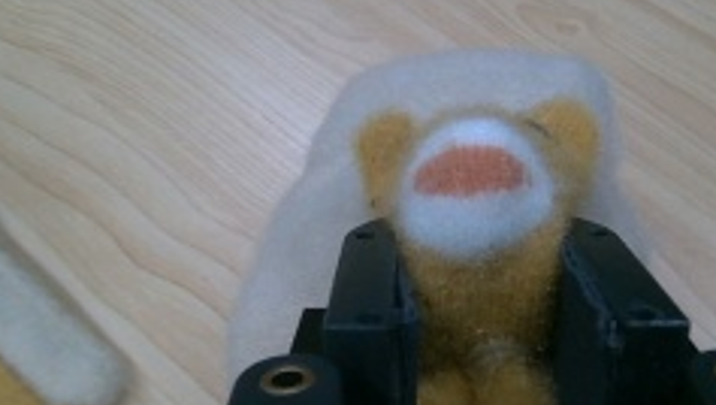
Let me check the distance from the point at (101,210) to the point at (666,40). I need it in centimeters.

23.4 cm

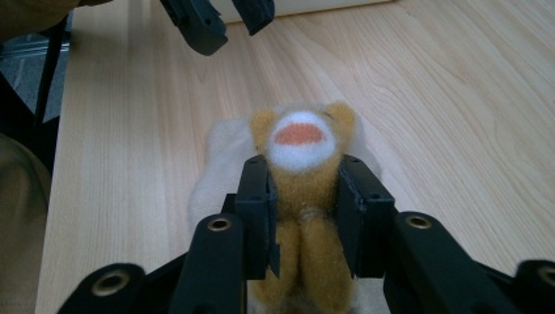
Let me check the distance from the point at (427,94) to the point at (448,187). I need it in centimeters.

8.9 cm

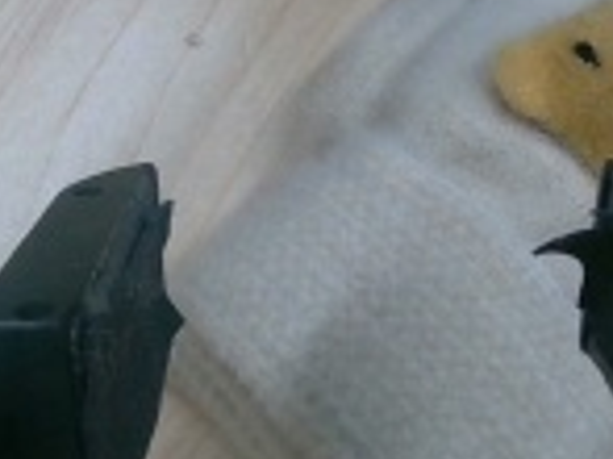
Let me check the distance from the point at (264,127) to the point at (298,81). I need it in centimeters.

1.5 cm

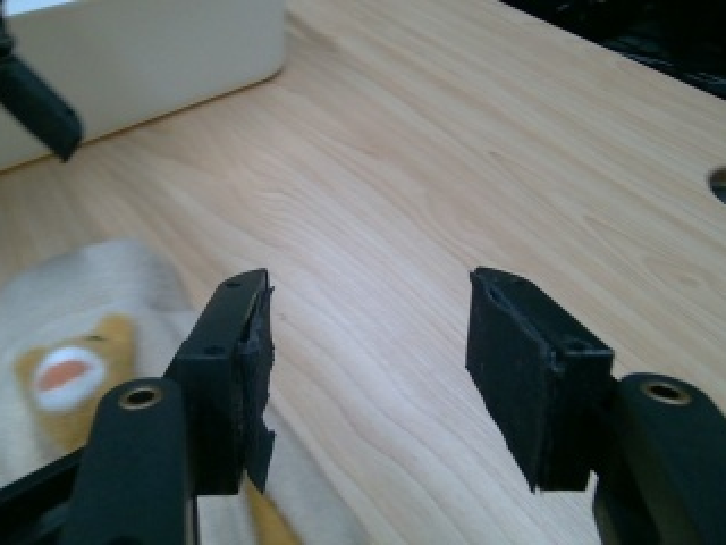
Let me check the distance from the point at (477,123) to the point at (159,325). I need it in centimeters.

26.5 cm

